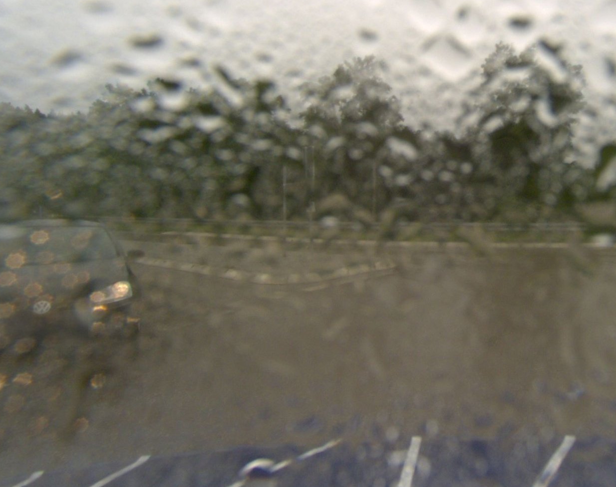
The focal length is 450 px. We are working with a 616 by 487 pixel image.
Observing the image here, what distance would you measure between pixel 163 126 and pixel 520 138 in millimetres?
31725

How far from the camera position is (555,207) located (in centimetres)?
2329

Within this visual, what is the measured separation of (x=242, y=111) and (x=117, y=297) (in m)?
39.6

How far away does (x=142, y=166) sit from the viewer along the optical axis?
1639 inches

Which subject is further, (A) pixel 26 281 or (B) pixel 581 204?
(B) pixel 581 204

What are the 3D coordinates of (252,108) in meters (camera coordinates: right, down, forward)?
(-4.00, -10.70, 37.42)

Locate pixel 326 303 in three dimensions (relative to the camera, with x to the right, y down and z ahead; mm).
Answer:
(413, 1054, 8279)

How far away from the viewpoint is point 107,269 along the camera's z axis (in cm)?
627

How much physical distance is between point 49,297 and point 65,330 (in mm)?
354

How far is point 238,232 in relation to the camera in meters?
26.1

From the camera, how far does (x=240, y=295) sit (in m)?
9.64

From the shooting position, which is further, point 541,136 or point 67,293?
point 541,136

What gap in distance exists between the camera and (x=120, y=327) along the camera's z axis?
17.4ft

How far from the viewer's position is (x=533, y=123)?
22.5m

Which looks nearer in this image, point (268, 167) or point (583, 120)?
point (583, 120)

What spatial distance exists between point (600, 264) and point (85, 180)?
55711mm

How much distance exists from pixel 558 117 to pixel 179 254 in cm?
1990

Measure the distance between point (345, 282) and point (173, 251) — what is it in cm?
823

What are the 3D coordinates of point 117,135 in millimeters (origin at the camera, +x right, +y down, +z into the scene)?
(-14605, -8838, 40892)

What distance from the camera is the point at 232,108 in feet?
120

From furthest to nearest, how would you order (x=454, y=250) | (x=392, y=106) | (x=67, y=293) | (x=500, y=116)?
(x=392, y=106) → (x=500, y=116) → (x=454, y=250) → (x=67, y=293)

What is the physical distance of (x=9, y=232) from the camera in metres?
17.7

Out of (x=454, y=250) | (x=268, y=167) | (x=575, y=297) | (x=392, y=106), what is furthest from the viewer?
(x=268, y=167)
